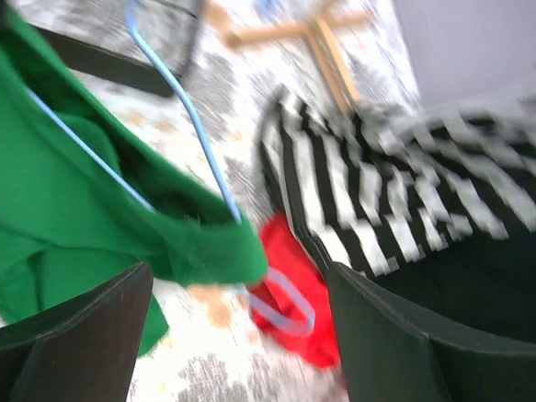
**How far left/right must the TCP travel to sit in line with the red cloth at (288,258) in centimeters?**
Compared with the fingertips, the red cloth sits off to the side by 5.4 cm to the right.

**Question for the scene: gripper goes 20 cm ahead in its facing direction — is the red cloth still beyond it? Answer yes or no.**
No

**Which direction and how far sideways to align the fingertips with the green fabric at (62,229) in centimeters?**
Measured sideways from the fingers, the position of the green fabric at (62,229) is 16.2 cm to the left.

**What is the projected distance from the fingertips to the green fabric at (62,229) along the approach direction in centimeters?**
The gripper's remaining advance to be level with the green fabric at (62,229) is 12.4 cm.

